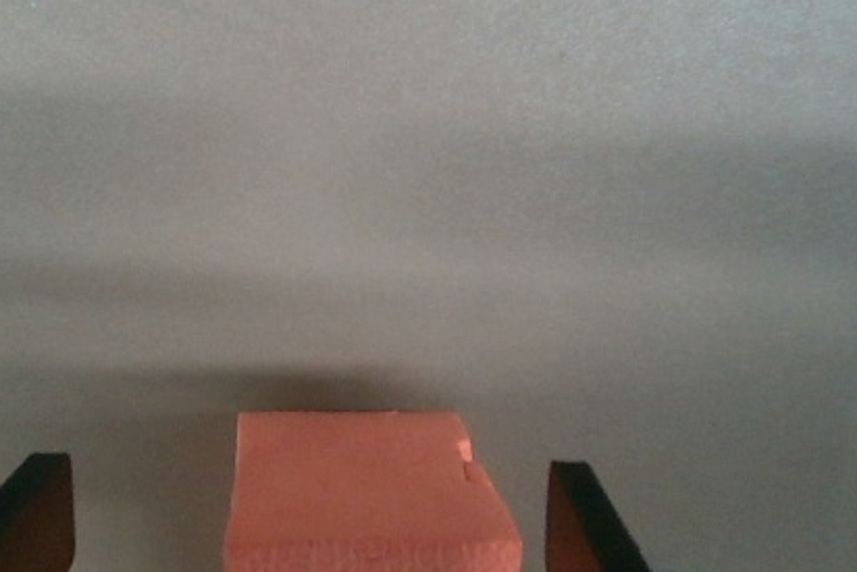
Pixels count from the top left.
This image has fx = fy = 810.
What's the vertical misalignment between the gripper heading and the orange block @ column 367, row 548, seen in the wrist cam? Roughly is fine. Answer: 2 mm down in the tool frame.
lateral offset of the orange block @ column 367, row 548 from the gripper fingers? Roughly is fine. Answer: For the orange block @ column 367, row 548: 11 mm to the right.
